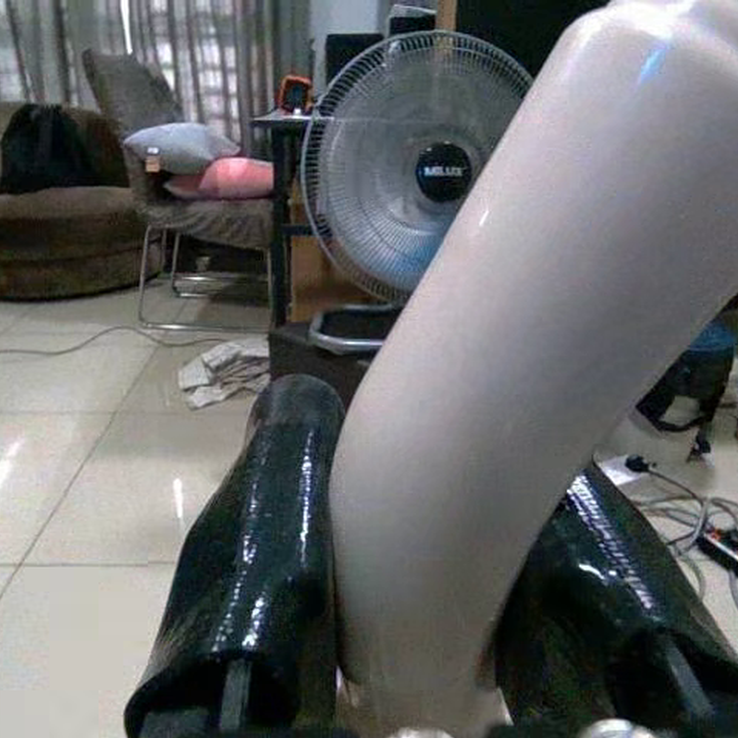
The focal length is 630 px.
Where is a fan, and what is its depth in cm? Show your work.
Pixel: (415, 164)
Edges: (331, 258), (459, 34)
Size in pixels = sqrt((459 - 331)^2 + (258 - 34)^2) = 258 px
Actual size: about 39.2 cm
Depth = focal length * actual size / size in pixels = 630 * 39.2 / 258 = 95.7 cm
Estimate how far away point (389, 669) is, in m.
0.066
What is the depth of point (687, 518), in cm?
109.3
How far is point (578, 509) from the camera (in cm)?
6.4
